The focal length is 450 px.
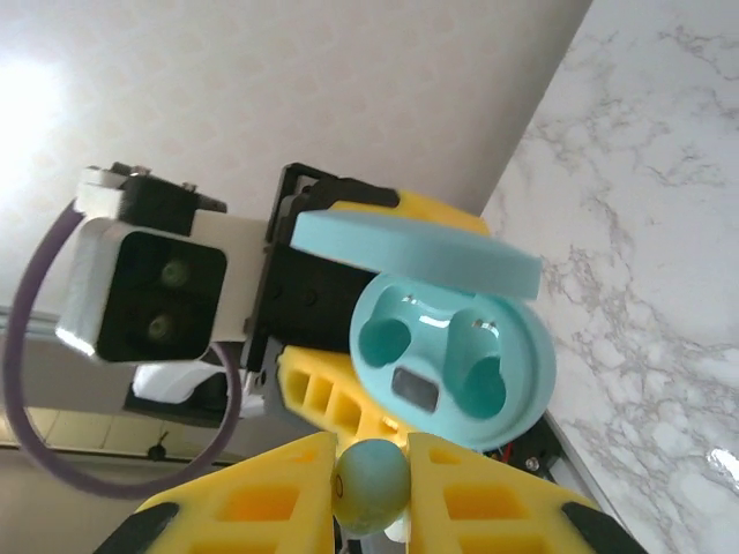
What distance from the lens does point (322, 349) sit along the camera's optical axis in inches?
7.19

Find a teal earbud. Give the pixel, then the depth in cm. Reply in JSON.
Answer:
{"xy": [372, 485], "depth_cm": 7.8}

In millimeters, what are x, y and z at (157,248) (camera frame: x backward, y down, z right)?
(-140, -9, -67)

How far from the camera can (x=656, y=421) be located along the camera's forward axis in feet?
1.230

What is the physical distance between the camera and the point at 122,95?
56.2 centimetres

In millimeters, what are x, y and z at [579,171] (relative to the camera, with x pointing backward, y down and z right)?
(-522, -123, 242)

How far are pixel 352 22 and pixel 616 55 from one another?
0.318 m

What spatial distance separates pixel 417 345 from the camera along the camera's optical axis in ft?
0.382

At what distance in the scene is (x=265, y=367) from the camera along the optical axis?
168 mm

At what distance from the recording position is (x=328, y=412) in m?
0.142

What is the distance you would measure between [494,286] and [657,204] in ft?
1.397

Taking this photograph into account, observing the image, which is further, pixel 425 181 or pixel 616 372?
pixel 425 181

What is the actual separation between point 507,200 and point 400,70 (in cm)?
23.4

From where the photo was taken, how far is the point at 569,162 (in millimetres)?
540

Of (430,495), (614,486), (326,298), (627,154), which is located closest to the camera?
(430,495)

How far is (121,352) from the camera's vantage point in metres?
0.138

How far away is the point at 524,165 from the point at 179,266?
568 mm

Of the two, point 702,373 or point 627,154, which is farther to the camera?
point 627,154
